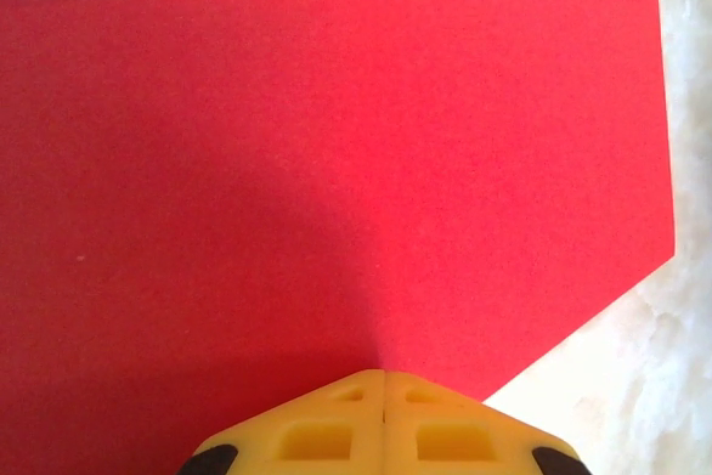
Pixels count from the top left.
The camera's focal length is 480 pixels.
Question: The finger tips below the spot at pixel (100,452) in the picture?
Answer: no

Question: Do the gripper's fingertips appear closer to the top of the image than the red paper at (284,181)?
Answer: no

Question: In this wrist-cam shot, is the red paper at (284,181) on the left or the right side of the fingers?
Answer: left

